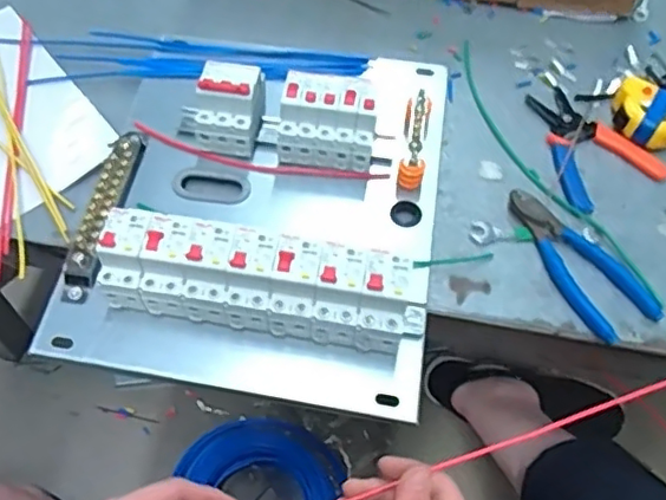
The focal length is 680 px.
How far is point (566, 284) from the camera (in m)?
0.606
